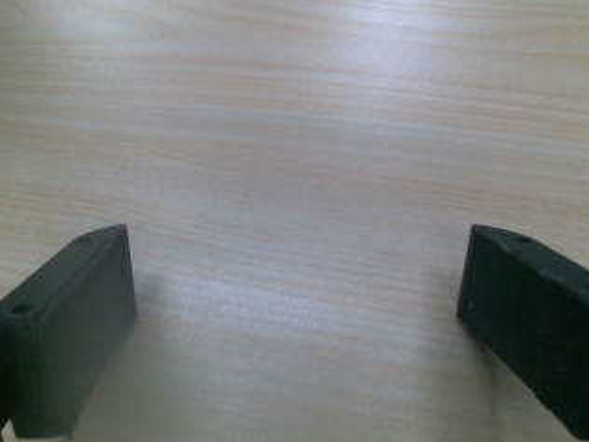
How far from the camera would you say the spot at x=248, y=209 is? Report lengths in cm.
Roughly 12 cm

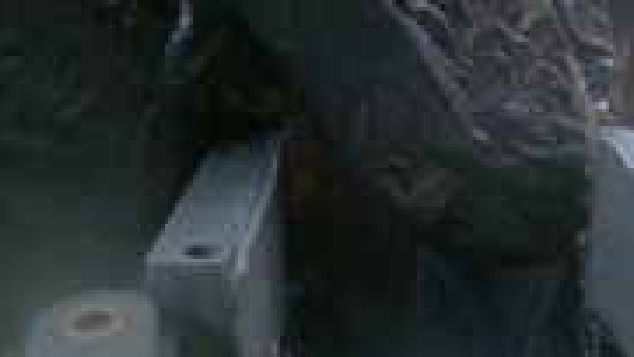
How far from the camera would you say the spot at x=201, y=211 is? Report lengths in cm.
Roughly 8 cm

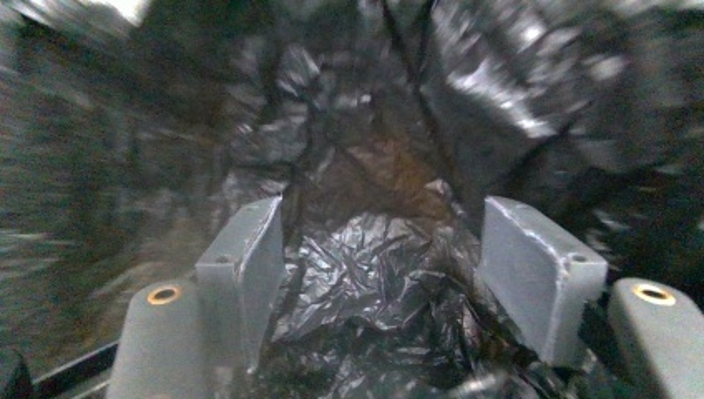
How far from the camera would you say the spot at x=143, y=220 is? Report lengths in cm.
Roughly 12 cm

